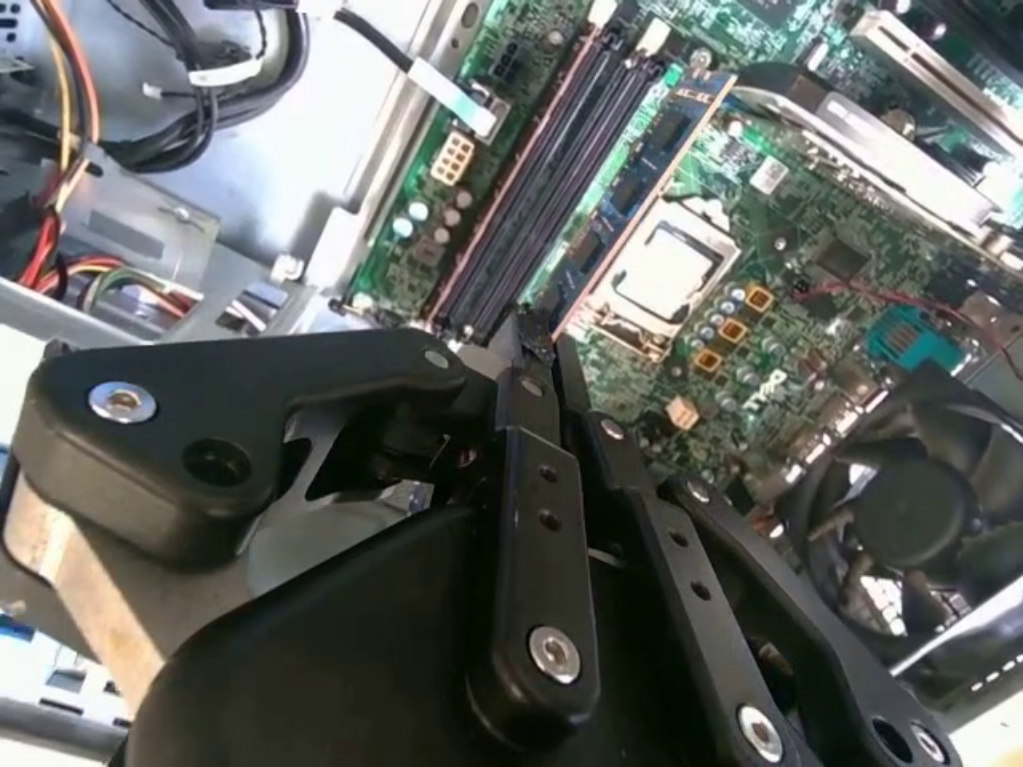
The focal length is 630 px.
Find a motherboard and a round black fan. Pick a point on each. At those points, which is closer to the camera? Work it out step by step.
Motherboard: at (758, 198), depth ≈ 27.0 cm
Round black fan: at (915, 502), depth ≈ 23.2 cm
Compare the depths: 23.2 < 27.0
Closer to the camera: round black fan
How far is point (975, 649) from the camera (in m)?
0.20
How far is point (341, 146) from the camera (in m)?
0.27
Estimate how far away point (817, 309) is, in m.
0.30
